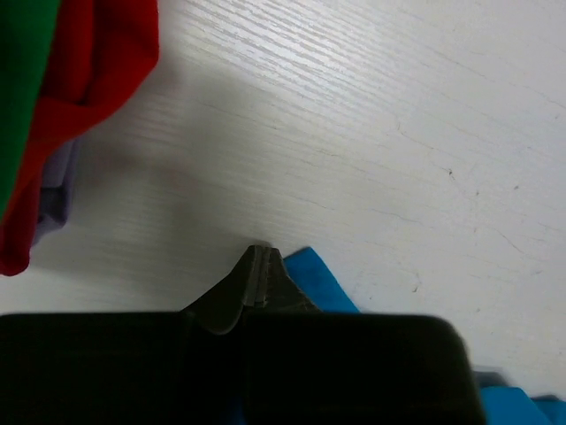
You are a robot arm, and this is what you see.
Between point 490,102 and point 223,63, the more distant from the lens is point 490,102.
The range from the camera to point 438,191 is 156 millimetres.
From the viewpoint of this photo, point 435,409 is 29 millimetres away.
The range from the camera to point 424,48 is 133 millimetres.
